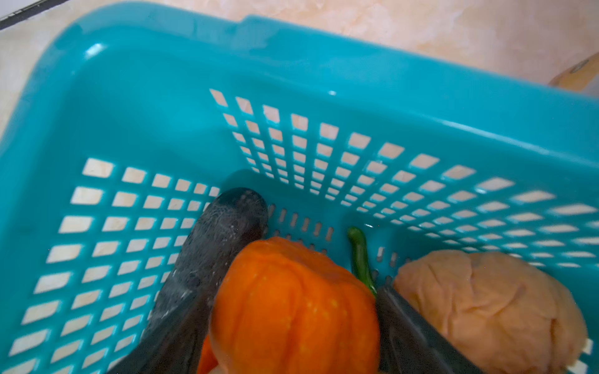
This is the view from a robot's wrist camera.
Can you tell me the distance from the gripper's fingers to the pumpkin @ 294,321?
2.3 centimetres
